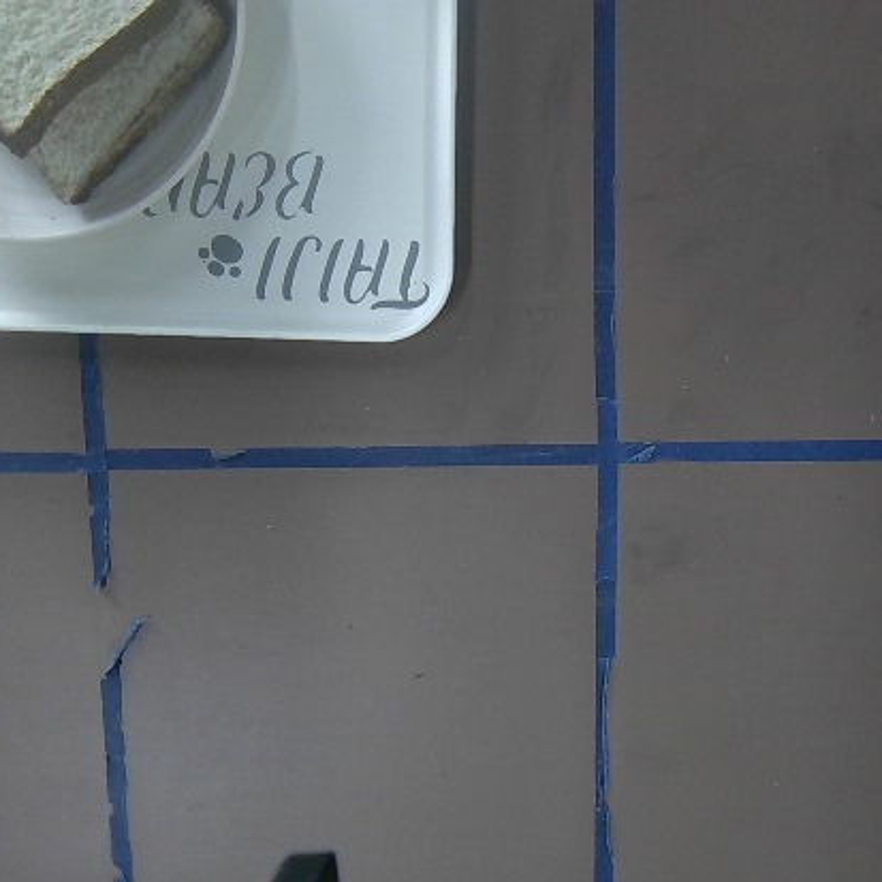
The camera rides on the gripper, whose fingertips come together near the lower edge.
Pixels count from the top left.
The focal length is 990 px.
Left/right offset of the bread seen at x=114, y=112 with respect to the end effector? Report lengths in cm. Round it.
21 cm to the left
Along the approach vector, what's the offset from the TCP to the bread seen at x=114, y=112? Report lengths in cm. Round it.
29 cm
In this wrist-cam shot, should you move up or down to point straight at the bread seen at x=114, y=112?
Up
